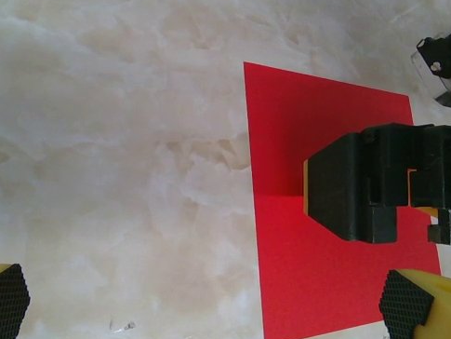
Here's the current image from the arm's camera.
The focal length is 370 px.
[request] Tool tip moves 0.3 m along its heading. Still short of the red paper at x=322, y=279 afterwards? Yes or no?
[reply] no
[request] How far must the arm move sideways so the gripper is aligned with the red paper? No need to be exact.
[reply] right: 0.08 m
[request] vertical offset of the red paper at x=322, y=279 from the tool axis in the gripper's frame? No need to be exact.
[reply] down: 0.12 m
